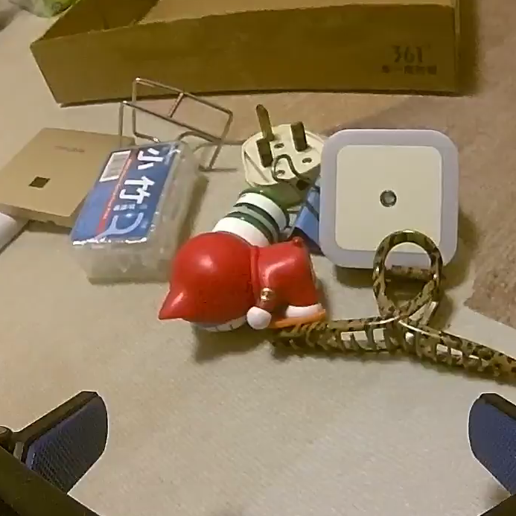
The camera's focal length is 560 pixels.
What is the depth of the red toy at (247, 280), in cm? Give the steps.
Real size ≈ 6.4 cm
Edges: (170, 280), (315, 280)
Size in the image = 315 - 170 = 145 px
Depth = focal length × real size / size in the image = 560 × 6.4 / 145 = 24.7 cm
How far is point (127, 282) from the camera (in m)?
0.30
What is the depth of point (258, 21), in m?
0.34
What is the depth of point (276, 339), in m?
0.25
